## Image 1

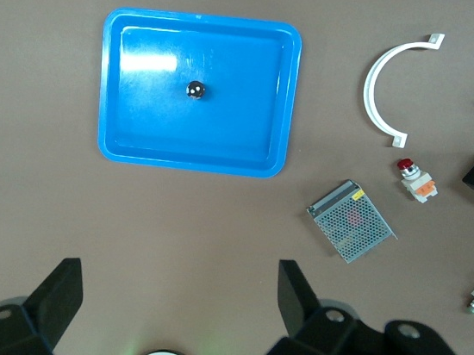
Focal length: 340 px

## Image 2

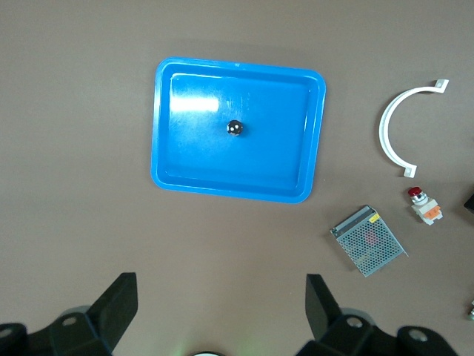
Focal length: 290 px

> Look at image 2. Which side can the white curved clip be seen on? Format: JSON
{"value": "right"}
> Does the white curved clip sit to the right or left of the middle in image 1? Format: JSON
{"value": "right"}
